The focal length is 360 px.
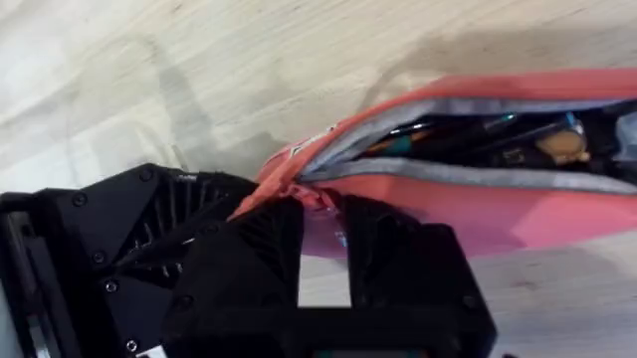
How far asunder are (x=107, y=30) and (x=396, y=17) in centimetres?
25.9

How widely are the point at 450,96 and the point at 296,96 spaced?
0.406 ft

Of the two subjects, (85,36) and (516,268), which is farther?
(85,36)

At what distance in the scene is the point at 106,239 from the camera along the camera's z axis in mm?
175

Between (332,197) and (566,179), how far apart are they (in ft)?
0.398

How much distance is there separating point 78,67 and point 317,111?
250mm

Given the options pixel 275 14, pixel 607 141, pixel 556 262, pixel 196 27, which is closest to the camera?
pixel 607 141

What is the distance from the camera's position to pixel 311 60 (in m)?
0.263

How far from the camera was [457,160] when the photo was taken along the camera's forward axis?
21.3 cm

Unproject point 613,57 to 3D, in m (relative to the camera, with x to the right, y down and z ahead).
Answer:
(0.159, -0.064, 0.200)

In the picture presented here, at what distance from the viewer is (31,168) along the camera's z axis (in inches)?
15.67

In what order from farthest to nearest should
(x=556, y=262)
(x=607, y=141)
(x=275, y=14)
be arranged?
(x=275, y=14), (x=556, y=262), (x=607, y=141)

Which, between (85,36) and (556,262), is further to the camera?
(85,36)

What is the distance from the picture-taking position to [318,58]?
0.260m

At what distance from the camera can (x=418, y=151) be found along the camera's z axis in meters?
0.214

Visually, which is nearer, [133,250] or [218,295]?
[218,295]

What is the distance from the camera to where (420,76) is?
23.8 centimetres

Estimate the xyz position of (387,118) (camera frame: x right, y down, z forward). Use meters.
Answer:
(0.033, -0.029, 0.188)

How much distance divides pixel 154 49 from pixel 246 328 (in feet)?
0.948

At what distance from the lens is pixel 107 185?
17.8 centimetres

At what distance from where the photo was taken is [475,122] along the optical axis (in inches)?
8.16

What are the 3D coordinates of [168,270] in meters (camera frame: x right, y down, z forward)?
(-0.075, 0.048, 0.178)

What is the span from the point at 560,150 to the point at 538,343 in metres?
0.130
